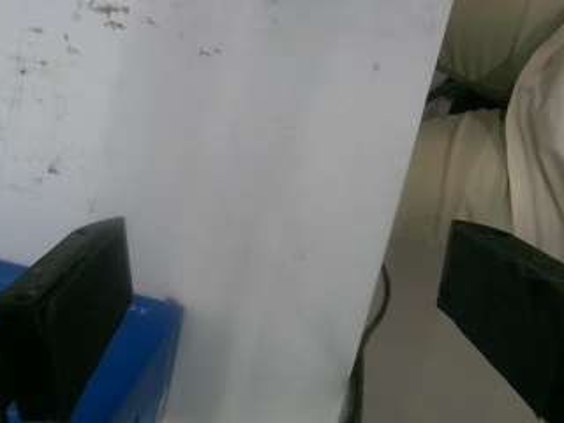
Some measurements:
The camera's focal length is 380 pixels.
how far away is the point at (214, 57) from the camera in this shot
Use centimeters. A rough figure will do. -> roughly 27cm
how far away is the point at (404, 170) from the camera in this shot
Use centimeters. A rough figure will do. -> roughly 29cm
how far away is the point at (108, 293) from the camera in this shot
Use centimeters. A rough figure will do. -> roughly 8cm
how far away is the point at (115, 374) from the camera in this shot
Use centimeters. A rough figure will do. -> roughly 19cm
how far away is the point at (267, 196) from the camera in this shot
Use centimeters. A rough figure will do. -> roughly 29cm
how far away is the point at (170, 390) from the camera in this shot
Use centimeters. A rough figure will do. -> roughly 30cm
